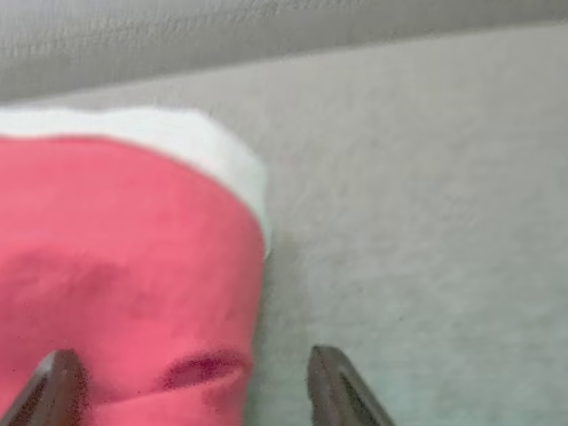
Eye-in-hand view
Between the spot at column 528, row 309 and the spot at column 371, row 180, which is at greater depth?
spot at column 371, row 180
Give me the depth of the spot at column 157, row 14. Use cm.
39.5
Checking: how far is the spot at column 443, row 296 from my camera right now, in cm?
14.7
How much farther away does the spot at column 553, row 77 sit than the spot at column 353, row 178, in cm?
3.6
From where this photo was taken, how far away is the spot at column 325, row 262, in cm?
15.7
